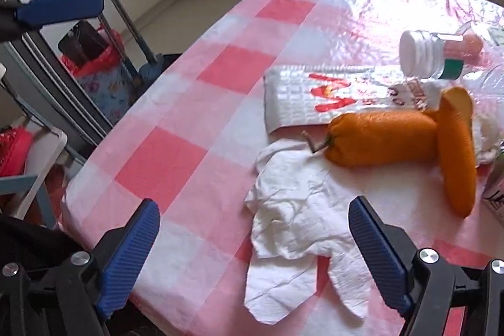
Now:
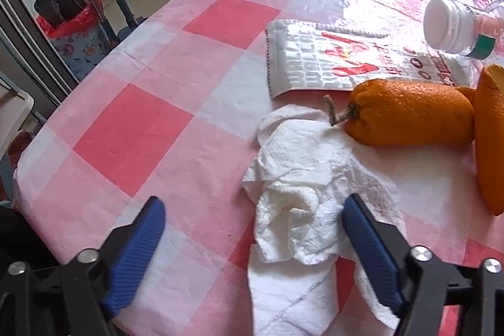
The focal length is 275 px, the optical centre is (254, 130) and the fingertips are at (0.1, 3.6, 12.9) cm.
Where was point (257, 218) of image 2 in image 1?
[252, 227]
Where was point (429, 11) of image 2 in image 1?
[401, 44]
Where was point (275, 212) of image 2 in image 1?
[266, 222]
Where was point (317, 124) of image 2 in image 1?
[301, 153]
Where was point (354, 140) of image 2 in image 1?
[332, 163]
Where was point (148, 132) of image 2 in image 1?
[173, 164]
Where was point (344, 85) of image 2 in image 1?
[323, 119]
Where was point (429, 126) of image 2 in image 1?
[392, 148]
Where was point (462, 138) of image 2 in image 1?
[428, 154]
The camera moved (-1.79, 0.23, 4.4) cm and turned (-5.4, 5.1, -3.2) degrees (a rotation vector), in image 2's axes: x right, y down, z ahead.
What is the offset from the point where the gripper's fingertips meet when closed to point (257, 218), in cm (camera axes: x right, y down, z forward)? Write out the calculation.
Same point in image 1: (252, 227)
Lens distortion: small
Corrected for the turn = (252, 227) rotated by (5.4, -5.1, 3.2) degrees = (223, 198)
Disparity in x = 223 - 257 = -34 px
Pixels from centre = 223 - 254 = -31 px
Depth = (focal length · move right - pixels from centre · move ahead) / disparity = (275 · (-1.79) - (-31) · 4.4) / (-34) = (-492.25 - (-136.4)) / (-34) = -355.85 / (-34) = 10.5 cm
Right of the camera = (x - centre x) · depth / focal length = (257 - 254) · 10.5 / 275 = 0.1 cm
Down from the camera = (y - centre y) · depth / focal length = (218 - 130) · 10.5 / 275 = 3.4 cm
From the fingertips = (right, down, depth) - fingertips = (0.1, 3.4, 10.5) - (0.1, 3.6, 12.9) = (0.0, -0.2, -2.4) cm
Would closing now pinch that exact spot? yes
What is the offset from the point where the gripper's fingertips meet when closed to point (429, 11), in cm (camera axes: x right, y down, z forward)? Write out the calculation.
Same point in image 1: (401, 44)
Lens distortion: too large to triangulate
Estimated depth ≈ 15.6 cm
Right of the camera ≈ 12.8 cm
Down from the camera ≈ -8.7 cm
From the fingertips = (right, down, depth) - fingertips = (12.8, -8.7, 15.6) - (0.1, 3.6, 12.9) = (12.7, -12.3, 2.7) cm
Would closing now pinch that exact spot? no
